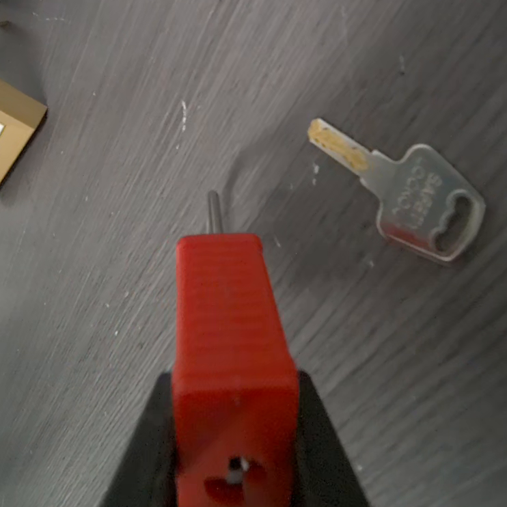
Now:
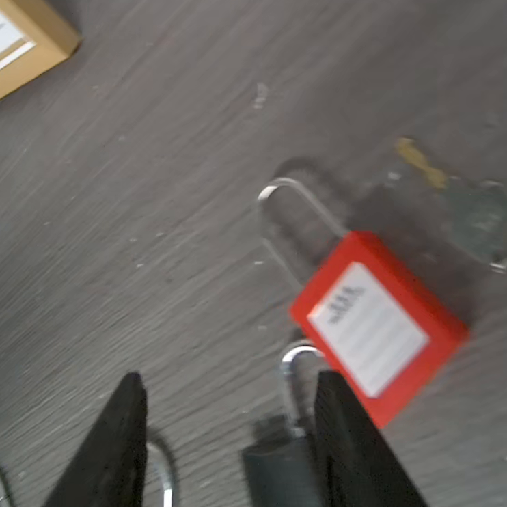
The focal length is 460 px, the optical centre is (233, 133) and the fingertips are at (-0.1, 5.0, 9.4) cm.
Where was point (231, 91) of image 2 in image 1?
[161, 118]
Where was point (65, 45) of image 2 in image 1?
[29, 118]
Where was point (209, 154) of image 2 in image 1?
[152, 193]
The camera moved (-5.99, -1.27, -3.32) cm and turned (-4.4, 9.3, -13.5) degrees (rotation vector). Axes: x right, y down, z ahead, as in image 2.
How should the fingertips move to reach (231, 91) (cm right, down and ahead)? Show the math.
Same point in image 1: (161, 118)
Lens distortion: small
Without the rotation = (161, 118) rotated by (4.4, -9.3, 13.5) degrees = (92, 55)
Parallax in x = 92 - 231 = -139 px
Pixels from centre = 92 - 233 = -141 px
Depth = (focal length * move right - pixels from centre * move ahead) / parallax = (460 * (-5.99) - (-141) * (-3.32)) / (-139) = (-2755.4 - 468.12) / (-139) = -3223.52 / (-139) = 23.2 cm
Right of the camera = (x - centre x) * depth / focal length = (231 - 233) * 23.2 / 460 = -0.1 cm
Down from the camera = (y - centre y) * depth / focal length = (91 - 133) * 23.2 / 460 = -2.1 cm
Offset = (right, down, depth) - fingertips = (-0.1, -2.1, 23.2) - (-0.1, 5.0, 9.4) = (0.0, -7.1, 13.8) cm
Is that point where the fingertips would close? no
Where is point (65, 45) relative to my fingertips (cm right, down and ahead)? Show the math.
Same point in image 1: (29, 118)
Lens distortion: small
Without the rotation = (29, 118) rotated by (4.4, -9.3, 13.5) degrees = (-55, 18)
Parallax in x = -55 - 65 = -120 px
Pixels from centre = -55 - 233 = -288 px
Depth = (focal length * move right - pixels from centre * move ahead) / parallax = (460 * (-5.99) - (-288) * (-3.32)) / (-120) = (-2755.4 - 956.16) / (-120) = -3711.56 / (-120) = 30.9 cm
Right of the camera ~ -11.3 cm
Down from the camera ~ -5.6 cm
Offset = (right, down, depth) - fingertips = (-11.3, -5.6, 30.9) - (-0.1, 5.0, 9.4) = (-11.2, -10.6, 21.5) cm
Is that point where the fingertips would close? no
